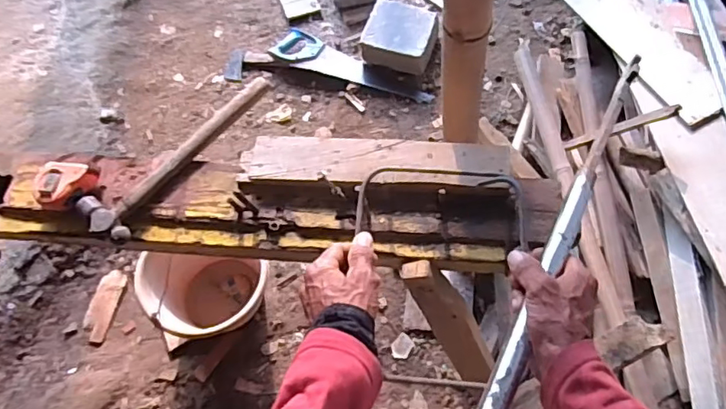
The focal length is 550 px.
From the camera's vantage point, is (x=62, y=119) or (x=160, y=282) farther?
(x=62, y=119)

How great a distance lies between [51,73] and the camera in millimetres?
1941

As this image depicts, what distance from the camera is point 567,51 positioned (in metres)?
1.77

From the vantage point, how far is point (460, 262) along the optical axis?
665mm

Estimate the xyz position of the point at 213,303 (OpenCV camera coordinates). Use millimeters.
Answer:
(-390, 265, 1586)

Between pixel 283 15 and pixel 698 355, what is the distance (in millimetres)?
1734

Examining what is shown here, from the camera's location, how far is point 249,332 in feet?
4.97

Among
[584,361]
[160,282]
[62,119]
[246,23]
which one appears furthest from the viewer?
[246,23]

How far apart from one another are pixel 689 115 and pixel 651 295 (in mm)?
485

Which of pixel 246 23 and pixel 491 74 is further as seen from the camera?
pixel 246 23

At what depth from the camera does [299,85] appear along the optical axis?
6.290 ft

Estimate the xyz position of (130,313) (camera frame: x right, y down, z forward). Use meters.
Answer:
(-0.623, 0.296, 1.651)

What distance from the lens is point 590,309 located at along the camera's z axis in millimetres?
479

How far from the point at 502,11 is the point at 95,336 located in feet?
5.31

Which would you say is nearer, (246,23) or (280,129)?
(280,129)

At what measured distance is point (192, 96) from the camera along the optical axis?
6.504ft

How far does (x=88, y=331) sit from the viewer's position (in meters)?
1.65

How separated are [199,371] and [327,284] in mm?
1114

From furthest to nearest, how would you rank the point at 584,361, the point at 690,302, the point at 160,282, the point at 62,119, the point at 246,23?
the point at 246,23 → the point at 62,119 → the point at 160,282 → the point at 690,302 → the point at 584,361

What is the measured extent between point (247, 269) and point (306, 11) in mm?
1018

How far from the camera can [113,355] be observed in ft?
5.20

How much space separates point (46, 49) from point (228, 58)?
579 mm

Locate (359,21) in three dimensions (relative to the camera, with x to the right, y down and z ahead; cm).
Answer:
(-0.6, -66.6, 201.7)
